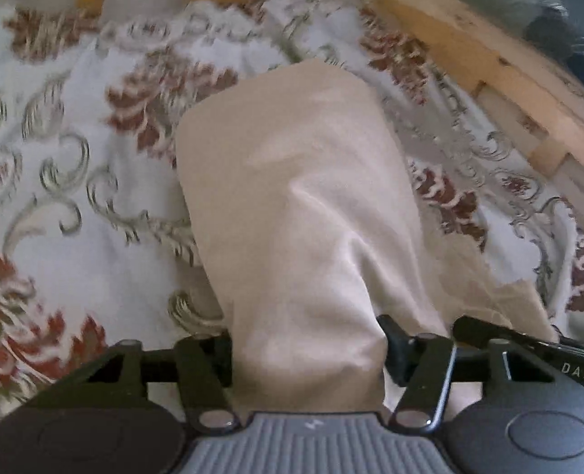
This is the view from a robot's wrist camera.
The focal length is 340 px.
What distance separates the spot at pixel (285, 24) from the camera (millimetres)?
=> Close to 422mm.
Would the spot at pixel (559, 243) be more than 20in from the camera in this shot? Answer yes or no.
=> No.
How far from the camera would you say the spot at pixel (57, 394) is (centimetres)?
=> Close to 5.8cm.
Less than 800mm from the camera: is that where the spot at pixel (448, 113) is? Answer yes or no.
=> Yes.
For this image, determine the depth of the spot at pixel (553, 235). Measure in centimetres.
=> The camera is 31.7cm from the spot at pixel (553, 235).
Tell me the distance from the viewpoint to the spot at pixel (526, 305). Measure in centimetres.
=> 20.3cm, roughly.
